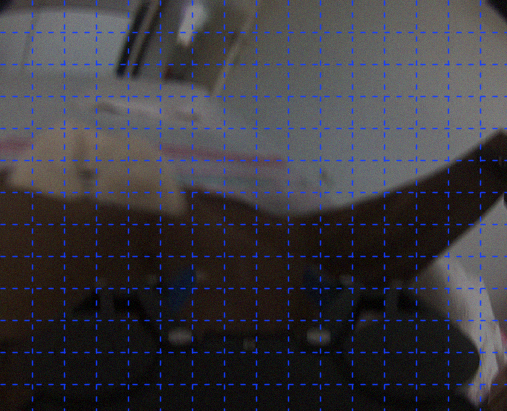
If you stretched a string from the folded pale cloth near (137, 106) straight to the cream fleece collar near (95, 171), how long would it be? 42 centimetres
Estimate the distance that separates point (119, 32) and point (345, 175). 197 centimetres
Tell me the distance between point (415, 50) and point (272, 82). 104 centimetres
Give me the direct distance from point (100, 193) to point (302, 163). 134 centimetres
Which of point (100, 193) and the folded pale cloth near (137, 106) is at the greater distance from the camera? the folded pale cloth near (137, 106)
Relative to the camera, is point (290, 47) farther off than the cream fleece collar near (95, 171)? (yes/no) yes
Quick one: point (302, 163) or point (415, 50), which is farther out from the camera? point (302, 163)
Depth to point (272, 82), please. 152 centimetres
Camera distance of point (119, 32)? 120 centimetres
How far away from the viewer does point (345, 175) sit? 125 centimetres
